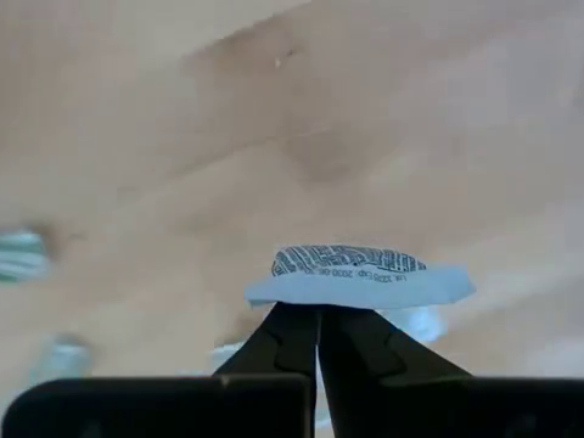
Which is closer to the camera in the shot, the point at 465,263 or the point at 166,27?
the point at 166,27

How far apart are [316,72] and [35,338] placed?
8.10 inches

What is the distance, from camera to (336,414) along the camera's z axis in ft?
0.265

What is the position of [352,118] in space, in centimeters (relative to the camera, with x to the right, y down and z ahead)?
(2.8, -4.6, 18.4)

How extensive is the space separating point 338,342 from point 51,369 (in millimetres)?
216

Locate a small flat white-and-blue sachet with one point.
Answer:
[357,279]

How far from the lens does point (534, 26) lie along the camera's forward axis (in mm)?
176

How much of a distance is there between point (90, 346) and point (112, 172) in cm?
10.5

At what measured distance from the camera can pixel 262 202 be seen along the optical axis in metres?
0.195

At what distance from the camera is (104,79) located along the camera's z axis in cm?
16.7

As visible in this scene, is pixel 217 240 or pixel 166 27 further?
pixel 217 240

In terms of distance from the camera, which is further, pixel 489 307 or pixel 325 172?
pixel 489 307

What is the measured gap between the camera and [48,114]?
0.169m

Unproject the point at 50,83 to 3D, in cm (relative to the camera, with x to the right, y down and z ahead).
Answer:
(-10.4, -5.9, 16.5)

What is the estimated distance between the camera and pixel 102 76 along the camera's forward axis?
0.166 metres

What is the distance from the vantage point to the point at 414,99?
0.183 meters

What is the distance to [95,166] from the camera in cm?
18.0

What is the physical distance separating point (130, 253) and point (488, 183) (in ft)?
0.607
